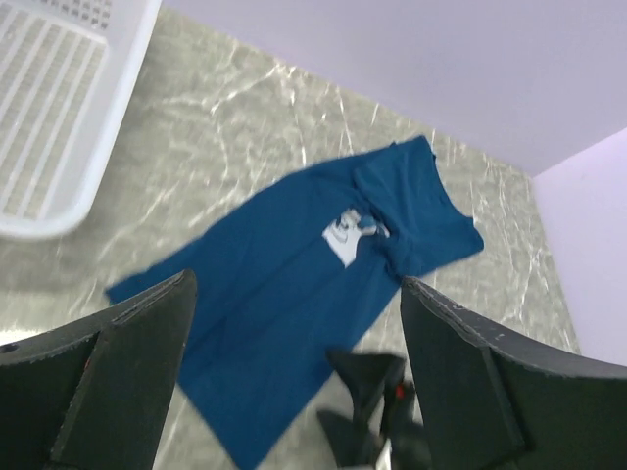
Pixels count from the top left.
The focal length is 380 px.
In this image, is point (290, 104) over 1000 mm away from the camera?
no
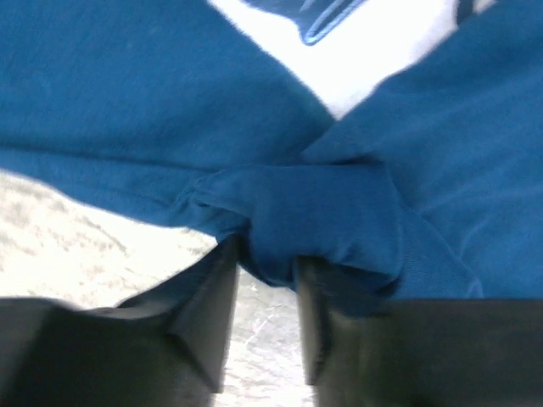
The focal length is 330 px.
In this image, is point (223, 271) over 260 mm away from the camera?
no
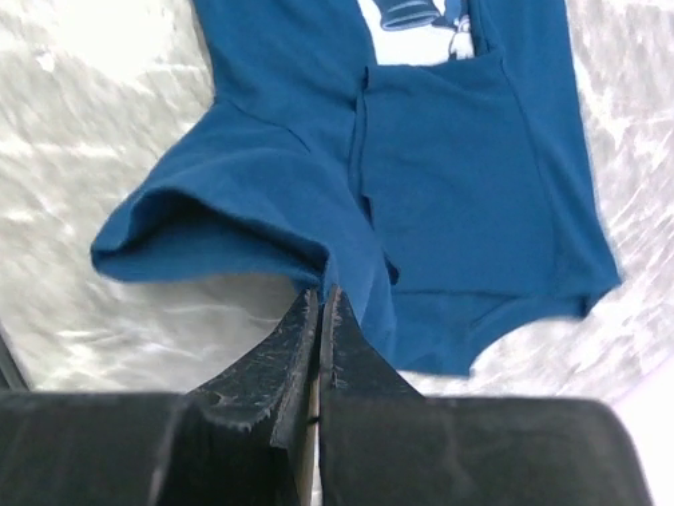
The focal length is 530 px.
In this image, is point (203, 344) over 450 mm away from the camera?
no
